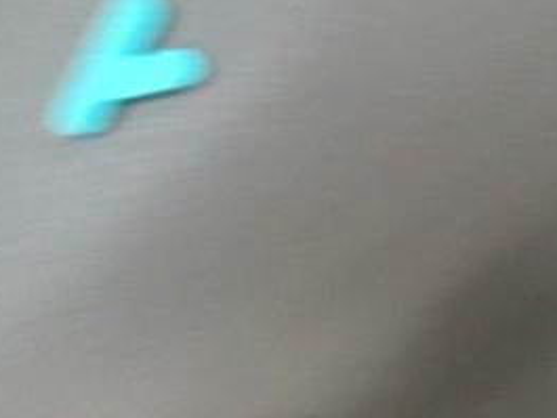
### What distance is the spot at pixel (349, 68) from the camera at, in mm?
194 mm.

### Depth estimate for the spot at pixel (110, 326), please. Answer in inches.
I'd say 7.7 in.

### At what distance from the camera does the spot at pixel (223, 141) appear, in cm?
19.4 cm.

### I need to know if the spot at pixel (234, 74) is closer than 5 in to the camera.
No

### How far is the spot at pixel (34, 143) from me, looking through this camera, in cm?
I'd estimate 19.2 cm.

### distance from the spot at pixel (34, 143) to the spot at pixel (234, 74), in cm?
Estimated: 4.9 cm.

